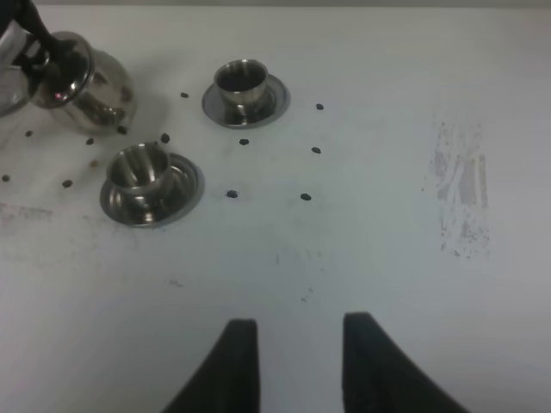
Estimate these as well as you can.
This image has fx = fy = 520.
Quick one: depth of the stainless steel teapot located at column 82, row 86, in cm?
Roughly 43.6 cm.

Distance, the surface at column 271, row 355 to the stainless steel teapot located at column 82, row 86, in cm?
Around 26.6 cm, point to point.

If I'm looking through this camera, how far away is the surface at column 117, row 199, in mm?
I'd estimate 485 mm.

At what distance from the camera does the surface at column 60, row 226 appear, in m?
The camera is 0.481 m from the surface at column 60, row 226.

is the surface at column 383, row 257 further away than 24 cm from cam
yes

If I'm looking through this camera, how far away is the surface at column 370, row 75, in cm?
About 59.8 cm.

